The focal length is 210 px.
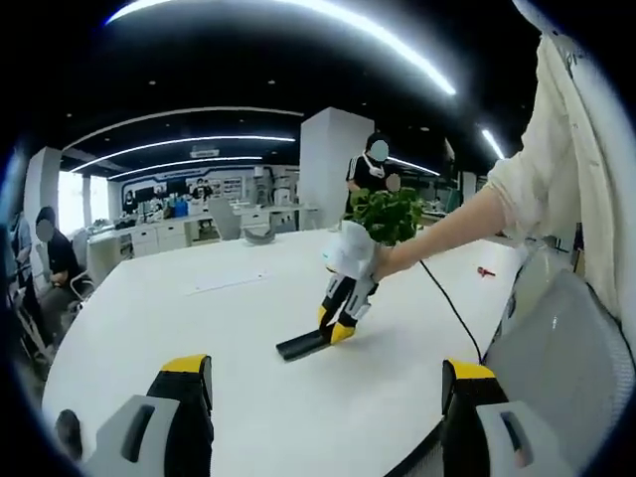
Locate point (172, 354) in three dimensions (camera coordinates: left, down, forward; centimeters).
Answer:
(27.9, 17.5, 26.6)

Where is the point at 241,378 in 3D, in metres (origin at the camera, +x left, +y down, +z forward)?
(0.129, 0.181, 0.254)

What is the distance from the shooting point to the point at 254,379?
25.7 centimetres

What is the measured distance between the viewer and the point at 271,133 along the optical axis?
11.862ft

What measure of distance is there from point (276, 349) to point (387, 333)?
20.5 cm

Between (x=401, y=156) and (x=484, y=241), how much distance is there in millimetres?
3311

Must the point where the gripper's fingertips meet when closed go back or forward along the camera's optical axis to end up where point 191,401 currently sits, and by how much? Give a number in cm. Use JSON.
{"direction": "back", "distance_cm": 6.9}

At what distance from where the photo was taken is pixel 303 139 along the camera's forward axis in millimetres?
3110

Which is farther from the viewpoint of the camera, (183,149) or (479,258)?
(183,149)

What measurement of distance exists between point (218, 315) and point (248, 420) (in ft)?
0.887

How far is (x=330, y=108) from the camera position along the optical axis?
2468mm

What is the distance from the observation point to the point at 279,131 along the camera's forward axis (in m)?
3.634

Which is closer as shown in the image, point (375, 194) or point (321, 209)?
point (375, 194)

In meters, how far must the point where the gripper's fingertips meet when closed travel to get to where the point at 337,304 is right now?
0.244

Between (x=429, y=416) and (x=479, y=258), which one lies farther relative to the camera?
(x=479, y=258)

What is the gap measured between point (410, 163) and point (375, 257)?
434.2 centimetres

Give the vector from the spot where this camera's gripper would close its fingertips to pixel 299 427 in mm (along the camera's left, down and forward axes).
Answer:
(32, 155, 63)

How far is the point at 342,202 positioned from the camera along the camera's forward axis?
9.733 ft

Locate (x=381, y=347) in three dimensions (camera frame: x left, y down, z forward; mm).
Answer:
(-91, 160, 335)

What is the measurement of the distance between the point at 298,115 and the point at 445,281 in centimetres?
377.3

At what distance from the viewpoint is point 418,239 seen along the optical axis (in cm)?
31.1

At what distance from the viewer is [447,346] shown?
0.317m

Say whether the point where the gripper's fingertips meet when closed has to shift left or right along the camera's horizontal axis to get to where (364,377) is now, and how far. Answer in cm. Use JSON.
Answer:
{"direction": "right", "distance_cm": 5.5}

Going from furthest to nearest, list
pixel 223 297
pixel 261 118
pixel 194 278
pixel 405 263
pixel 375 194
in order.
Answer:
pixel 261 118 → pixel 375 194 → pixel 194 278 → pixel 223 297 → pixel 405 263

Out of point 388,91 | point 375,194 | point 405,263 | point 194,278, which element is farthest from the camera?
point 388,91

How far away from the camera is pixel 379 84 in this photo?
2108mm

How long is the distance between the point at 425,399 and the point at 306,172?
3.374 meters
